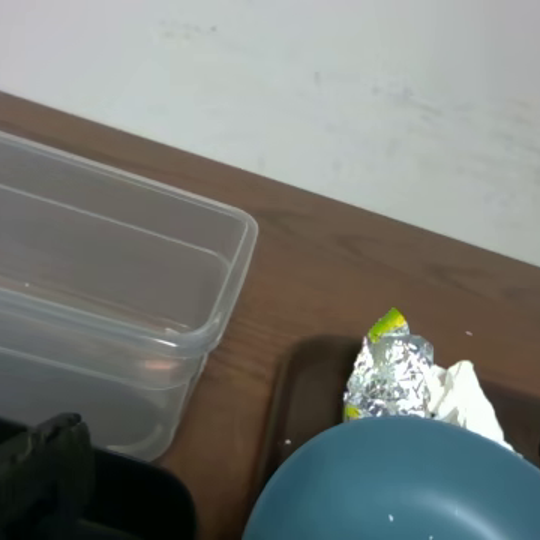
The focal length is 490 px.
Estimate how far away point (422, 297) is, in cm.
48.3
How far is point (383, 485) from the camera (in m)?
0.274
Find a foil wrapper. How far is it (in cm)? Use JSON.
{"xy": [389, 383], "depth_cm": 31.9}
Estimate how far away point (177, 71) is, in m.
0.547
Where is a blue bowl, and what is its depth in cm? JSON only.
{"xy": [401, 477], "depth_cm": 27.5}
